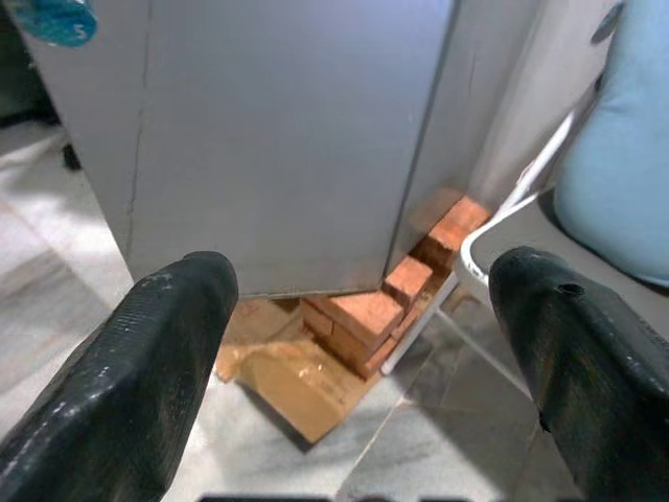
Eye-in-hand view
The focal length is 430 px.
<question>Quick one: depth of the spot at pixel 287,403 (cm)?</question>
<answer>83.6</answer>
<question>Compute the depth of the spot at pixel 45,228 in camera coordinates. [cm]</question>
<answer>115.2</answer>
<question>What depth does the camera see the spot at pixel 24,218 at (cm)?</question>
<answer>117.4</answer>
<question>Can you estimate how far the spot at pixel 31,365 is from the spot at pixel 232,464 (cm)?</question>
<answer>49.4</answer>
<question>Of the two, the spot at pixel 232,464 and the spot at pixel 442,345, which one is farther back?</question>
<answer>spot at pixel 442,345</answer>
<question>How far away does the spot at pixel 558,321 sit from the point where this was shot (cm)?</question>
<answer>7.4</answer>
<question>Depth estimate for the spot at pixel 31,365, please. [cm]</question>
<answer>88.1</answer>
